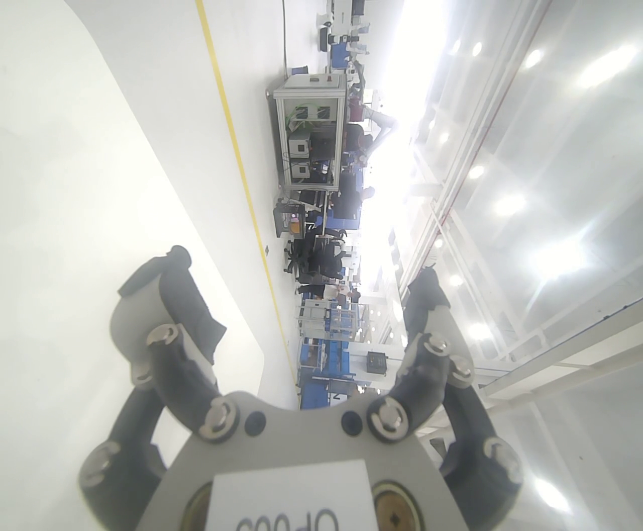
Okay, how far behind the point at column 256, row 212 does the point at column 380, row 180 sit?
About 3242 mm

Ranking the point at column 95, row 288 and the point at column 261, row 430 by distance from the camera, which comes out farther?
The point at column 95, row 288

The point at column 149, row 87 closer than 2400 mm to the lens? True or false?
True

